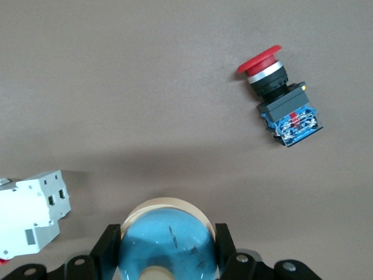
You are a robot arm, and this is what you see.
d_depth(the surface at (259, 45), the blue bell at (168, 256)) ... 9 cm
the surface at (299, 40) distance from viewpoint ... 22 cm
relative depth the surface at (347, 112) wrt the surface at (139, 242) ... 9 cm
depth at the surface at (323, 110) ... 22 cm
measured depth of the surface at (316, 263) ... 24 cm
